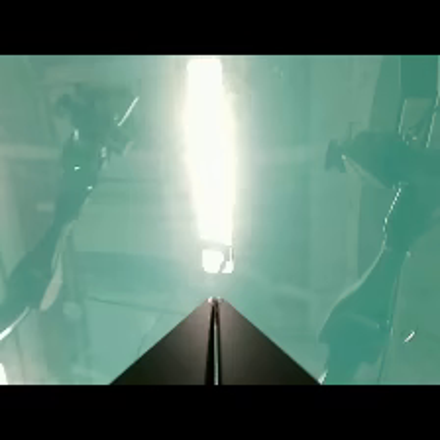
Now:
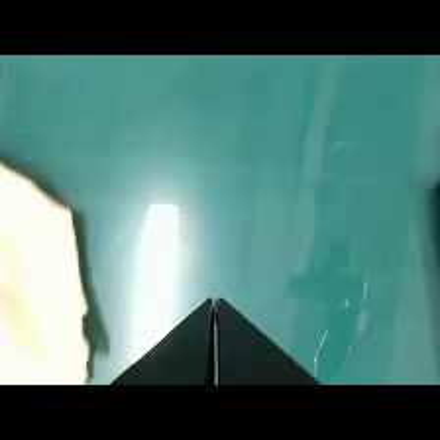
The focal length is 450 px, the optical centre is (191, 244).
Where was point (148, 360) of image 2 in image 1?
on the gripper
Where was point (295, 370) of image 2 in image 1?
on the gripper
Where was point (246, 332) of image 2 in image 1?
on the gripper
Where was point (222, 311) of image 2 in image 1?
on the gripper
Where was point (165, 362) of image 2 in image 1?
on the gripper
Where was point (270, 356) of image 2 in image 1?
on the gripper
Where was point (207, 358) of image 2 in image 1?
on the gripper
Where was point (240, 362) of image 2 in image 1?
on the gripper
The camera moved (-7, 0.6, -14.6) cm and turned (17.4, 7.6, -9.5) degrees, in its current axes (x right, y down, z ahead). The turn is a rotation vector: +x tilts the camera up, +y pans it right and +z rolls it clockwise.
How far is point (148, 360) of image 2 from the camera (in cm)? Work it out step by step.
Same point in image 1: it moves with the camera, so can't triangulate
Depth: about 11.7 cm
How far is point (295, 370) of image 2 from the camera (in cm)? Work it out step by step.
Same point in image 1: it moves with the camera, so can't triangulate
Depth: about 11.3 cm
